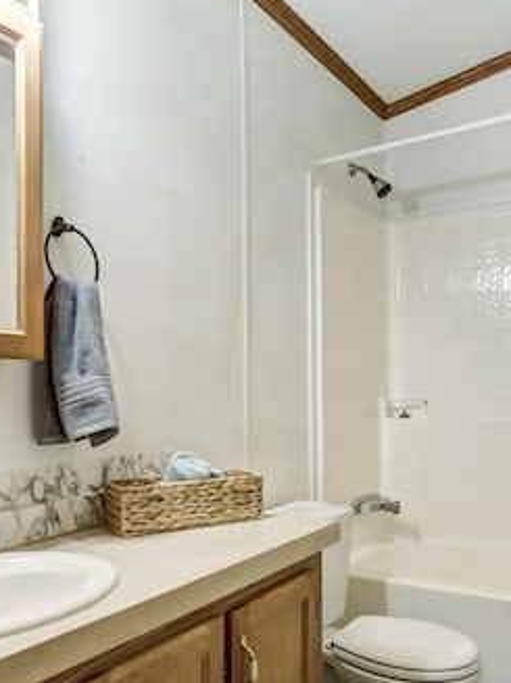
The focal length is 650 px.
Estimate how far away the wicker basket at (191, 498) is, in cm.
155.1
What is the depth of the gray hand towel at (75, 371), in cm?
144.3
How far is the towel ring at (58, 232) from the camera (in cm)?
150.8
